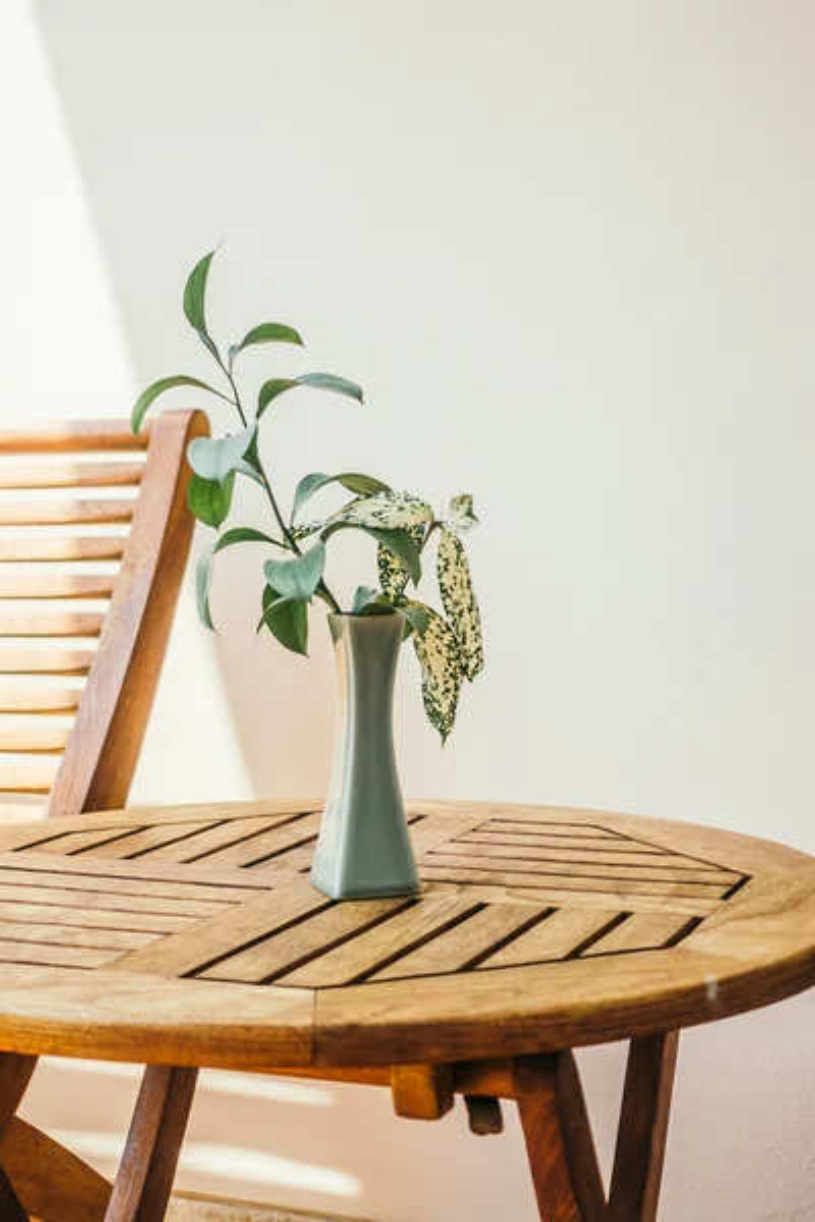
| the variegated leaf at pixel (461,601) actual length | 0.4 feet |
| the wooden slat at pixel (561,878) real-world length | 0.8 feet |
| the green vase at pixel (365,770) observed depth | 5.7 feet |
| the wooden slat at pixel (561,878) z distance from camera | 5.9 feet |
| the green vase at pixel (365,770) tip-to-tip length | 0.7 feet |
